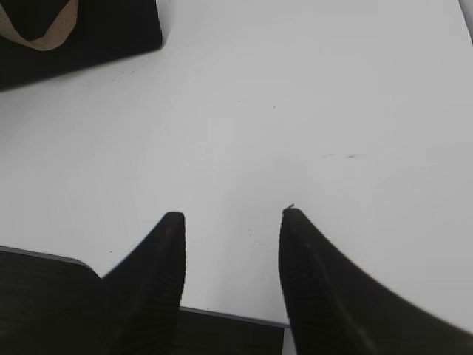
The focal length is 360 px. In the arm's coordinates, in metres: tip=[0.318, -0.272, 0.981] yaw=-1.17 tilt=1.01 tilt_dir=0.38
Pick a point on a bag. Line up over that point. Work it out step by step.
Bag: at (111, 29)
Going straight down, the gripper lands at: (221, 336)
Gap right in the image ~ -0.132 m
Gap up in the image ~ 0.323 m
Image right, in the arm's axes = (cos(yaw), sin(yaw)) = (cos(-1.17), sin(-1.17)) = (0.390, -0.921)
Image up, in the arm's axes = (-sin(yaw), cos(yaw)) = (0.921, 0.390)
Move = gap right * image right + gap up * image up = -0.132 * (0.390, -0.921) + 0.323 * (0.921, 0.390) = (0.246, 0.248) m
New position = tip + move = (0.318, -0.272) + (0.246, 0.248) = (0.564, -0.024) m
Length of the move = sqrt(0.246**2 + 0.248**2) = 0.349 m
Lined up to begin with (within 0.02 m)? 0.349 >= 0.02, so no
